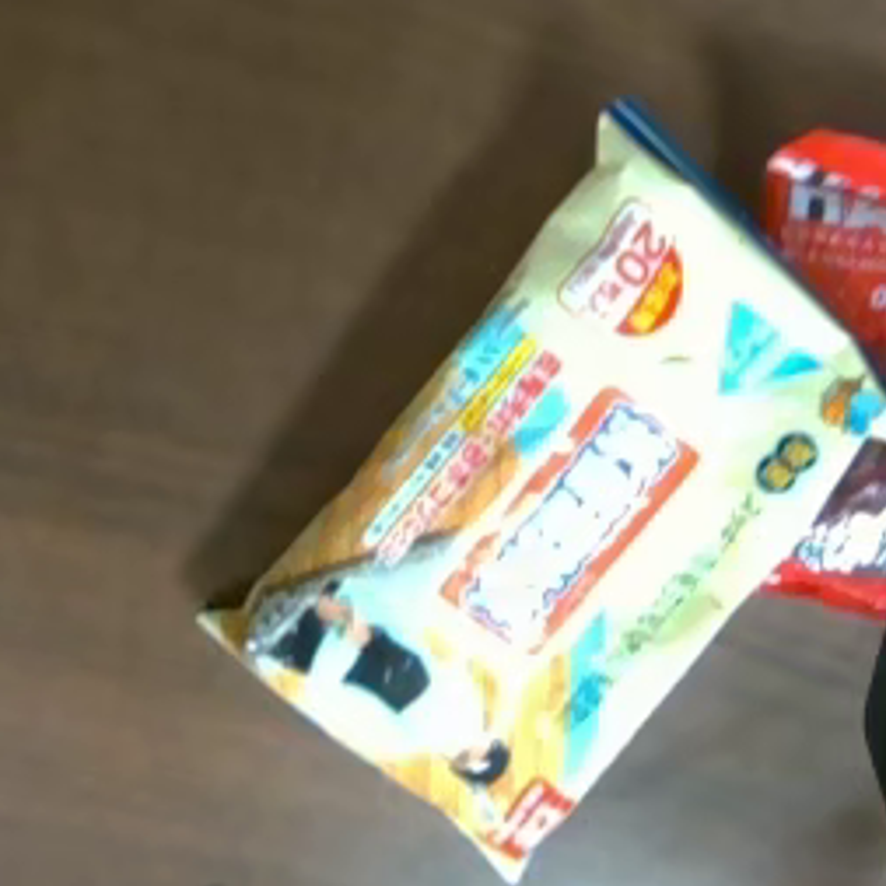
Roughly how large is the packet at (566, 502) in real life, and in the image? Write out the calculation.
True size ≈ 19.7 cm
Edges: (364, 753), (767, 254)
Size in pixels = √((767 − 364)² + (753 − 254)²) = 641 px
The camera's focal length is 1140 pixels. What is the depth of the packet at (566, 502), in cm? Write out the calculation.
Depth = focal length × true size ÷ size in pixels = 1140 × 19.7 ÷ 641 = 35.0 cm
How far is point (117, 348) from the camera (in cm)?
37.4
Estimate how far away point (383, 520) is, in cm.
34.7
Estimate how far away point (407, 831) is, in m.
0.39
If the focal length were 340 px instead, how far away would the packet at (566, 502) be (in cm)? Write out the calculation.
Depth = focal length × true size ÷ size in pixels = 340 × 19.7 ÷ 641 = 10.4 cm
